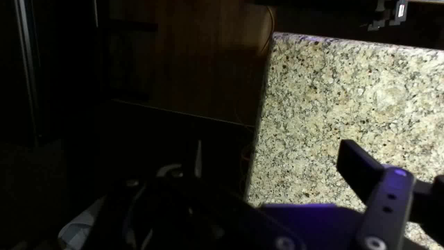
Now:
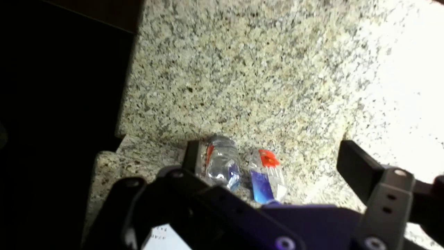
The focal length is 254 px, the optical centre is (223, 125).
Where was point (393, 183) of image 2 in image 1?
on the gripper
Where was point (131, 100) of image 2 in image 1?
hidden
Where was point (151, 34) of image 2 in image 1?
[266, 152]
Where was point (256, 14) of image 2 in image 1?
[366, 122]
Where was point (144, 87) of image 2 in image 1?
[263, 196]
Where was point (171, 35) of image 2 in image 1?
[284, 150]
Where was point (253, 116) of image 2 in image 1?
hidden
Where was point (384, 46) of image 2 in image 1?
out of view
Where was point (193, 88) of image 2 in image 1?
[310, 193]
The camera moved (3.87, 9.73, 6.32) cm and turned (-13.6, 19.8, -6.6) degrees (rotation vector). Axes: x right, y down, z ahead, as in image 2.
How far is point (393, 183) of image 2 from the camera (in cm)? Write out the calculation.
Match in image 1: it moves with the camera, so can't triangulate
Depth by eye ≈ 10.9 cm
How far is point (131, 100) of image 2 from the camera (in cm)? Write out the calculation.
Match in image 1: hidden, so can't triangulate
Depth by eye ≈ 54.8 cm
